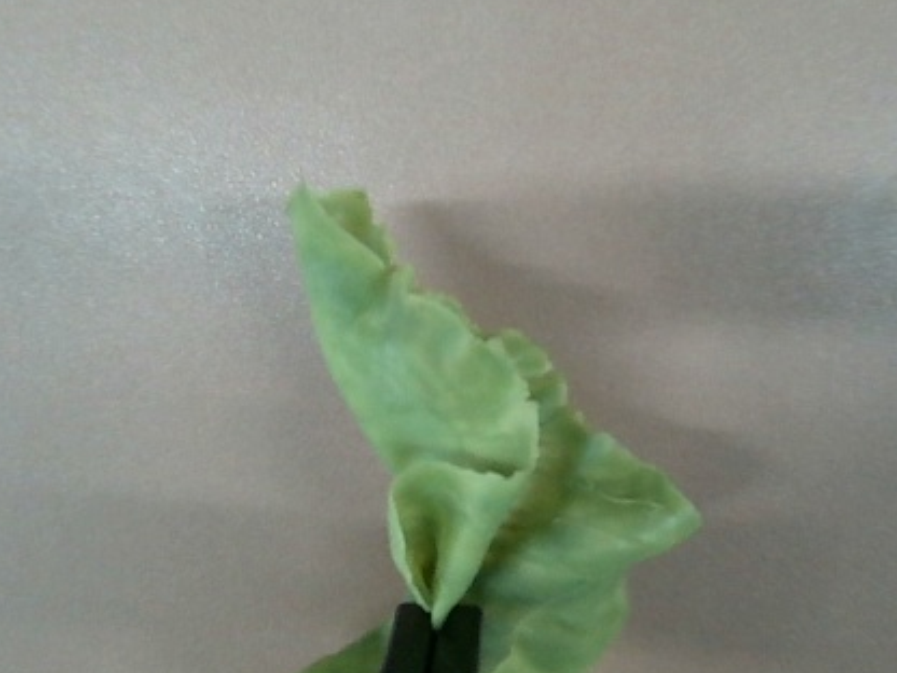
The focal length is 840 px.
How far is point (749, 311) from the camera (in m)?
0.196
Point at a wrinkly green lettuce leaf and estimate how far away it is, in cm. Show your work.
Pixel: (522, 514)
Opposite edges: (311, 307), (620, 627)
Apparent span = sqrt((620 - 311)^2 + (627 - 307)^2) = 445 px
Actual span: about 9.2 cm
Depth = focal length * actual span / apparent span = 840 * 9.2 / 445 = 17.4 cm
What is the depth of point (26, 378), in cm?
20.3
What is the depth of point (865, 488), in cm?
20.2
